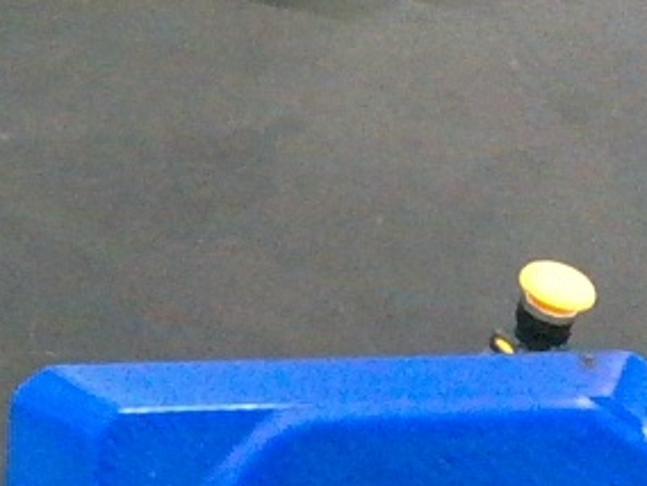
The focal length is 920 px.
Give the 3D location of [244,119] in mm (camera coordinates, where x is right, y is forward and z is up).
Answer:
(-69, 787, 104)

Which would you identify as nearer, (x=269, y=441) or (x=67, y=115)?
(x=269, y=441)

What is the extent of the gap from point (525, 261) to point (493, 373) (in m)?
0.626

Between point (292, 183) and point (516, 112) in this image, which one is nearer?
point (292, 183)

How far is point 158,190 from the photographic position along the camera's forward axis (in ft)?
2.149

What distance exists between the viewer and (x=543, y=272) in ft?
1.653

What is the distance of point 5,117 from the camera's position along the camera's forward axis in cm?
70.2

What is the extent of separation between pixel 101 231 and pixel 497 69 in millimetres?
571

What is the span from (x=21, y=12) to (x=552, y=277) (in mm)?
619

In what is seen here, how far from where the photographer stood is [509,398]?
0.065 m

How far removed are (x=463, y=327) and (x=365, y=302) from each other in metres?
0.063

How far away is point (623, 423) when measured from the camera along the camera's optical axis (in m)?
0.066

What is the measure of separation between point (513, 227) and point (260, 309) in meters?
0.250

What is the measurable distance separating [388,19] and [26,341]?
28.57 inches

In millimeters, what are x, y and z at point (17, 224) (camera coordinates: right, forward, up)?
(-199, 579, 12)

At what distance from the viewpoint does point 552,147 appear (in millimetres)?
877

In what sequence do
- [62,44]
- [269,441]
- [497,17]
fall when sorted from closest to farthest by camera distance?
1. [269,441]
2. [62,44]
3. [497,17]

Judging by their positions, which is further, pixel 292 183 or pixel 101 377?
pixel 292 183

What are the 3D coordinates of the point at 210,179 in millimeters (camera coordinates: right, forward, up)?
(-85, 685, 47)

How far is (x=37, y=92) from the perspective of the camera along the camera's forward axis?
0.750 m

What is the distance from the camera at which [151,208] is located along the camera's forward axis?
0.631 metres

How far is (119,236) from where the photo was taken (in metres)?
0.594

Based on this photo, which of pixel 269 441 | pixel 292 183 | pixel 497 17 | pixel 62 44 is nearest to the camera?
pixel 269 441
